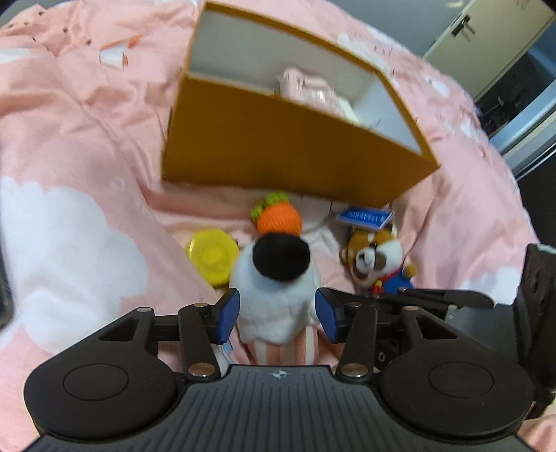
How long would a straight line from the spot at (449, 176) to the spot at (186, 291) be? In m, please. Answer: 0.363 metres.
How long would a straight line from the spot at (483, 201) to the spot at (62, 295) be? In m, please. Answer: 0.450 metres.
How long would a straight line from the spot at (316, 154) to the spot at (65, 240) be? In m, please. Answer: 0.204 metres.
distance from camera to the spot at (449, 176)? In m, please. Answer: 0.312 metres.
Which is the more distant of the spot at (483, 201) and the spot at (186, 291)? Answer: The spot at (483, 201).
